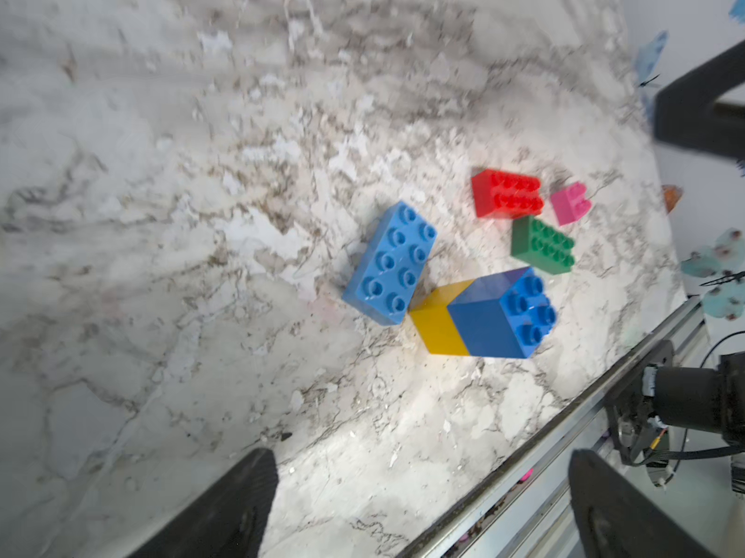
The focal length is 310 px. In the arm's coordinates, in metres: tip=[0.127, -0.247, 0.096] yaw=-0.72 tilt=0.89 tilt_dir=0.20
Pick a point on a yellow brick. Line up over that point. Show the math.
Yellow brick: at (431, 318)
Spot straight below the gripper: (318, 415)
Offset right in the image ~ 0.056 m
Offset up in the image ~ 0.049 m
Image right, in the arm's axes = (cos(yaw), sin(yaw)) = (cos(-0.72), sin(-0.72)) = (0.752, -0.659)
Image up, in the arm's axes = (-sin(yaw), cos(yaw)) = (0.659, 0.752)
Move = offset right * image right + offset up * image up = 0.056 * (0.752, -0.659) + 0.049 * (0.659, 0.752) = (0.074, 0.000) m
New position = tip + move = (0.127, -0.247) + (0.074, 0.000) = (0.201, -0.247) m
Distance to move = sqrt(0.074**2 + 0.000**2) = 0.074 m
Lined up already (within 0.02 m)? 0.074 >= 0.02, so no
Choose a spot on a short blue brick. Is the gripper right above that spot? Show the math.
Short blue brick: at (379, 293)
Spot straight below the gripper: (318, 415)
Offset right in the image ~ 0.021 m
Offset up in the image ~ 0.060 m
Image right, in the arm's axes = (cos(yaw), sin(yaw)) = (cos(-0.72), sin(-0.72)) = (0.752, -0.659)
Image up, in the arm's axes = (-sin(yaw), cos(yaw)) = (0.659, 0.752)
Move = offset right * image right + offset up * image up = 0.021 * (0.752, -0.659) + 0.060 * (0.659, 0.752) = (0.055, 0.031) m
New position = tip + move = (0.127, -0.247) + (0.055, 0.031) = (0.182, -0.216) m
Distance to move = sqrt(0.055**2 + 0.031**2) = 0.063 m
Lined up (within 0.02 m)? 0.063 >= 0.02, so no
